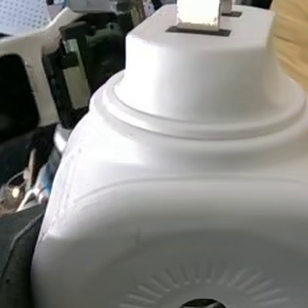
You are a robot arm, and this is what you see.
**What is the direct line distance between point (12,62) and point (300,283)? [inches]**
Approx. 7.7 inches

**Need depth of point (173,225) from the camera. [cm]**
Approx. 7.3 centimeters

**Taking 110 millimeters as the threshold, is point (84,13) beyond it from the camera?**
Yes

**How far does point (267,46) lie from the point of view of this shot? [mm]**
Approx. 77 millimeters

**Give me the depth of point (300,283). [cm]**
Approx. 7.8 centimeters

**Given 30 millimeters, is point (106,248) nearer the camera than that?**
No

